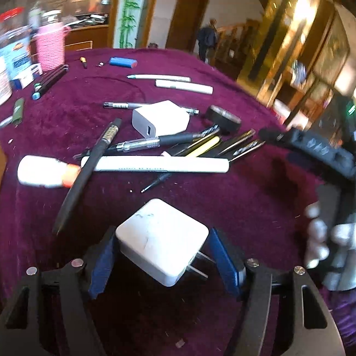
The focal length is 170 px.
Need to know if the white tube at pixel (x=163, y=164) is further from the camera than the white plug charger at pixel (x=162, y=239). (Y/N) Y.
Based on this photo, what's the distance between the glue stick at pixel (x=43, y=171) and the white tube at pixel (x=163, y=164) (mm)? Close to 112 mm.
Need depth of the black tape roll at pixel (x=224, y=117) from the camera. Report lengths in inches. The camera is 8.7 in from the black tape roll at pixel (x=224, y=117).
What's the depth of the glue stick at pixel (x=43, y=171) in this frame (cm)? 11.2 cm or so.
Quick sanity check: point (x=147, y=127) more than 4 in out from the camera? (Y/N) Y.
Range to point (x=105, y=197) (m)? I'd estimate 0.140 m.
